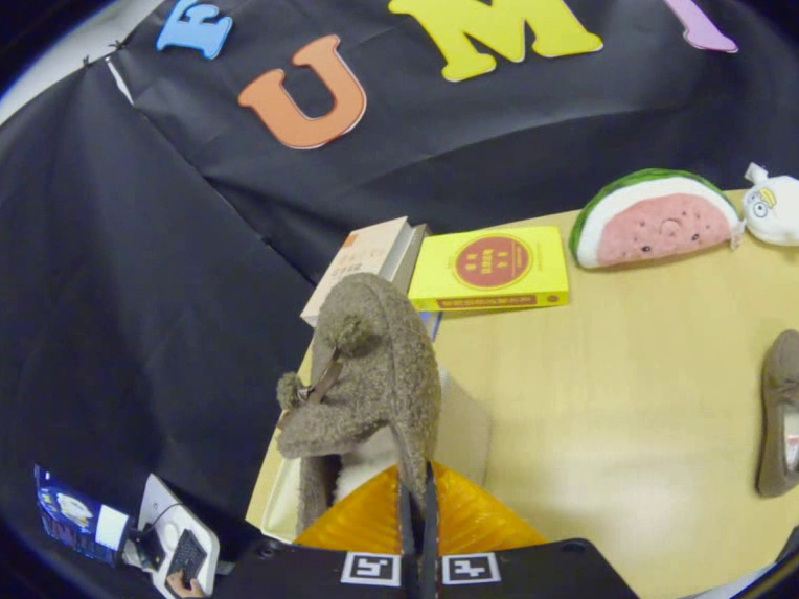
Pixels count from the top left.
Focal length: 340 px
> Say the watermelon plush is blown leftward. Does it drift toward the edge or the middle of the image?
the middle
> If the yellow book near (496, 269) were in the middle of the frame, which direction, right or left, would the camera turn to put the watermelon plush there instead?
right
